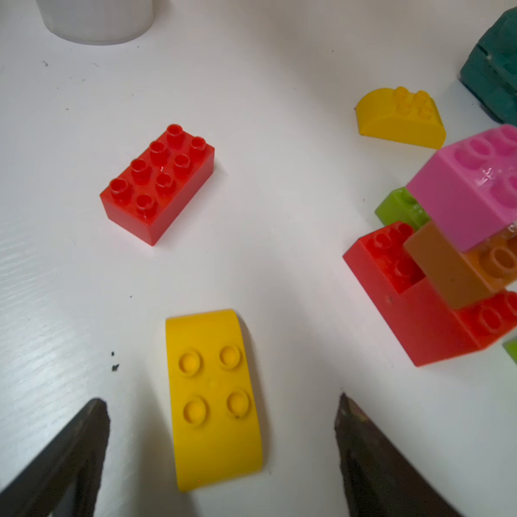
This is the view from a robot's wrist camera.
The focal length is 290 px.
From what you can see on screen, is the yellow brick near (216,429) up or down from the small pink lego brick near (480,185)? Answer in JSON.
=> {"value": "down"}
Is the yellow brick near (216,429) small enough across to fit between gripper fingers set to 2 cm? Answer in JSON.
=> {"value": false}
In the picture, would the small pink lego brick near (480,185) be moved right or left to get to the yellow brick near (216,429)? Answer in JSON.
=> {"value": "left"}
